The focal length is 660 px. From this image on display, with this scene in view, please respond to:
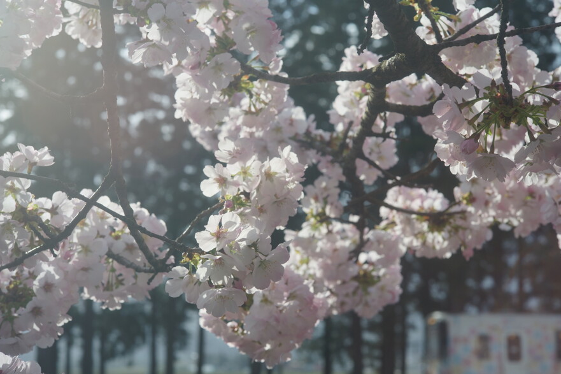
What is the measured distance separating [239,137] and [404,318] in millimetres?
20755

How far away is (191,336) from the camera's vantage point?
135 feet

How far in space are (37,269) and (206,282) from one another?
126 centimetres

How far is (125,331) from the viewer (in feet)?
117

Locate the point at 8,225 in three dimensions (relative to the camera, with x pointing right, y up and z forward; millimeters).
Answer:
(-1179, -169, 2866)

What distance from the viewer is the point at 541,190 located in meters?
4.32

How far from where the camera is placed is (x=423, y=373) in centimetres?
2056

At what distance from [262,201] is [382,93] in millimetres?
1211

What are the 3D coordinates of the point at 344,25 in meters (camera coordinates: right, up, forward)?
(1.72, 4.32, 17.56)

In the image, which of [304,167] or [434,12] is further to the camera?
[434,12]

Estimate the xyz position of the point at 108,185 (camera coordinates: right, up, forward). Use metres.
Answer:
(-0.78, 0.01, 2.98)

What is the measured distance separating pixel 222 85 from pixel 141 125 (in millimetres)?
15778

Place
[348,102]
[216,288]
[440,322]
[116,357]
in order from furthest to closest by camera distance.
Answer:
[116,357] → [440,322] → [348,102] → [216,288]

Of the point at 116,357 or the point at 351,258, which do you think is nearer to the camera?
the point at 351,258

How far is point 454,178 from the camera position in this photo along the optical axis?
52.4 feet

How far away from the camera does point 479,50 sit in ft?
11.2

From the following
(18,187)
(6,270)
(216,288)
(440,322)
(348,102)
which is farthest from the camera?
(440,322)

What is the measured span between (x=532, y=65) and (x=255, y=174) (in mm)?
1939

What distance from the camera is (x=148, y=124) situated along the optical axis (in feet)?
61.5

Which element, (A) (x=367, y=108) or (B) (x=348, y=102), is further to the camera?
(B) (x=348, y=102)

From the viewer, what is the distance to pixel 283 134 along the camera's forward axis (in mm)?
4323

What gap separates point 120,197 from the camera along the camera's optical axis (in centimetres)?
306

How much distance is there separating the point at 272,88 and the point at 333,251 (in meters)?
1.40
